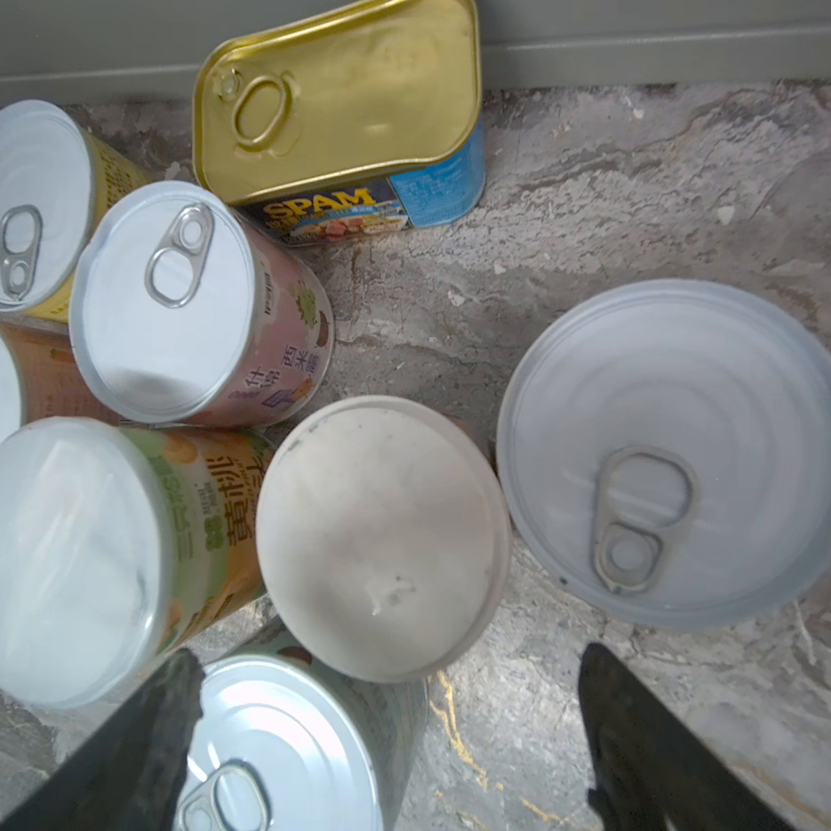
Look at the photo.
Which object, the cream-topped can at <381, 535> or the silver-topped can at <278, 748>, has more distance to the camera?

the silver-topped can

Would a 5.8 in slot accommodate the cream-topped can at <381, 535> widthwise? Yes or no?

yes

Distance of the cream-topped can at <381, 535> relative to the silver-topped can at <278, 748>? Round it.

~3 in

